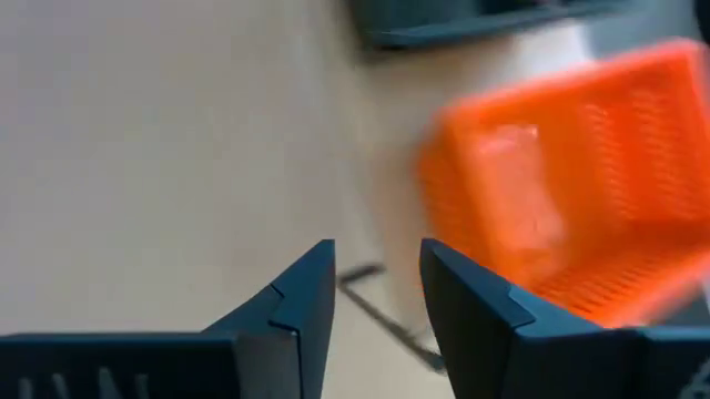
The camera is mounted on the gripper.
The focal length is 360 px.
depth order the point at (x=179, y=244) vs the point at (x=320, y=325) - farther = The point at (x=179, y=244).
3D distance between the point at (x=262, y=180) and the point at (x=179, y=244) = 3.5 inches.
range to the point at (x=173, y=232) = 12.0 inches.
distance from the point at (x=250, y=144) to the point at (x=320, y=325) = 10.9 inches.
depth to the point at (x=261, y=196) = 13.0 inches.
